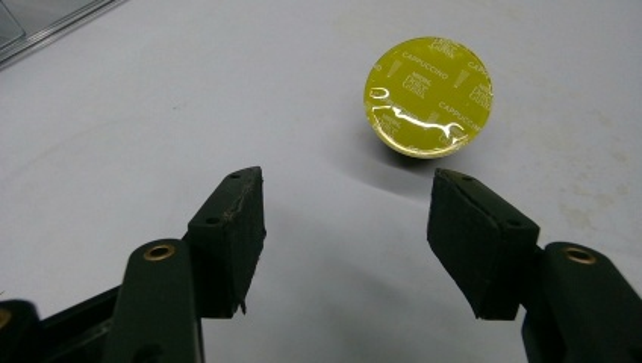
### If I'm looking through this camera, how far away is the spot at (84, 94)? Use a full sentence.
From where the picture was taken, the spot at (84, 94) is about 20.5 cm away.

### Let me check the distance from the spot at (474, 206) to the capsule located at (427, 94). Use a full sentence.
Between the spot at (474, 206) and the capsule located at (427, 94), the distance is 7.4 cm.

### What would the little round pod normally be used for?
Making a coffee drink

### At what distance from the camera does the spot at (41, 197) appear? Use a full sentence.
The spot at (41, 197) has a depth from the camera of 15.7 cm.

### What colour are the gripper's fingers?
The gripper's fingers are black.

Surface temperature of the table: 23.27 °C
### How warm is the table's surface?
The table's surface is at 23.27 °C.

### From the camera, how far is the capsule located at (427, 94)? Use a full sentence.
Seen from the camera, the capsule located at (427, 94) lies at a depth of 13.8 cm.

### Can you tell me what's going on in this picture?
Two black gripper fingers reach over a pale surface towards a small round capsule with a shiny yellow-green lid marked "cappuccino".

